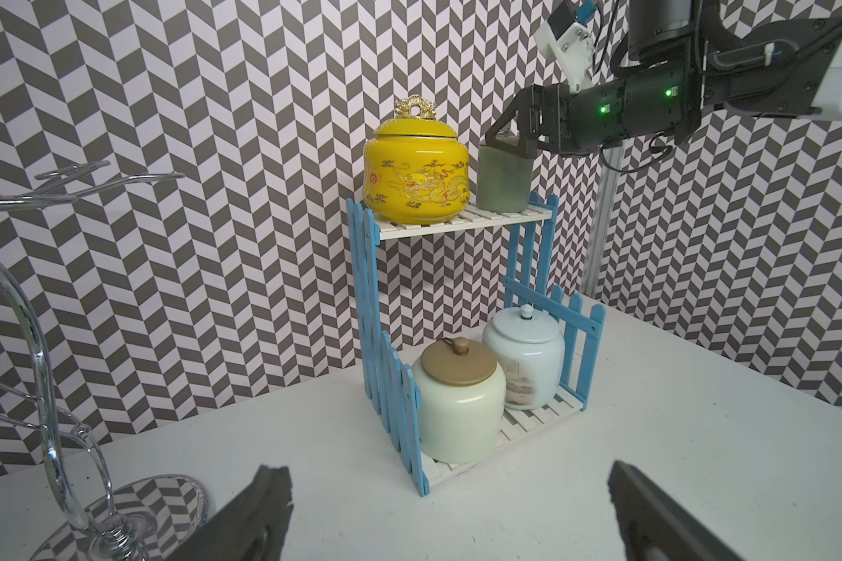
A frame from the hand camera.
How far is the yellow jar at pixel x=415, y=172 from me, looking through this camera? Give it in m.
0.363 meters.
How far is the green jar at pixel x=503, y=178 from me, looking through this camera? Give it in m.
0.466 meters.
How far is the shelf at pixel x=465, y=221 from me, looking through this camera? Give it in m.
0.433 meters.
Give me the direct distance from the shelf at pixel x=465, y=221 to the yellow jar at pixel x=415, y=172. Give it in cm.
10.1 centimeters.
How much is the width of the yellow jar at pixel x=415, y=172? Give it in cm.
12.1 centimeters.
